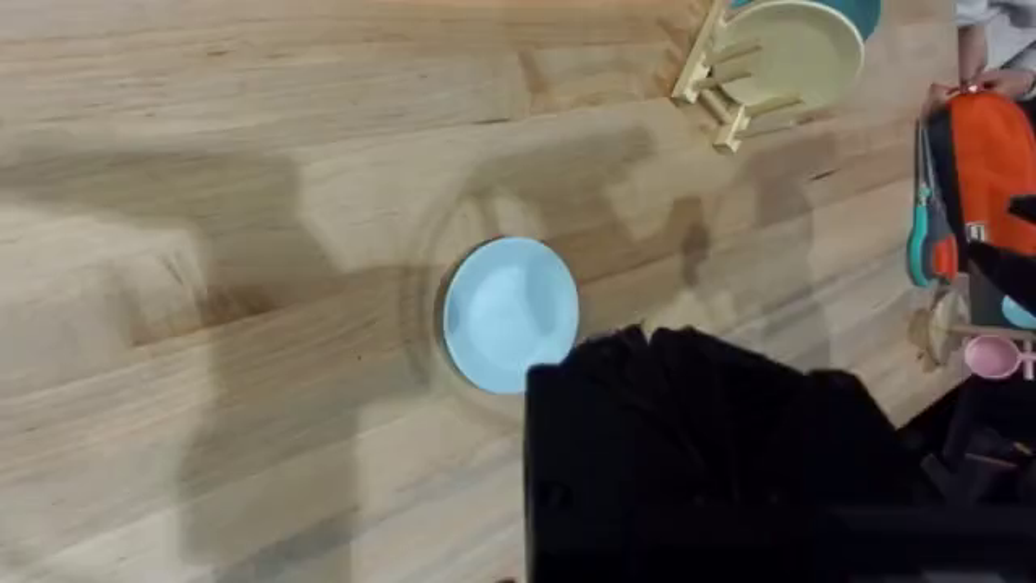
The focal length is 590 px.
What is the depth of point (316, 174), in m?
0.36
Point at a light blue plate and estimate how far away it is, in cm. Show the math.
Position in the image: (512, 298)
Endpoints: (511, 238), (511, 392)
Size in the image = 392 - 238 = 154 px
True size ≈ 11.3 cm
Distance = focal length × true size / size in the image = 590 × 11.3 / 154 = 43.3 cm
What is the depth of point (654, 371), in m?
0.17
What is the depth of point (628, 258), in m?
0.50
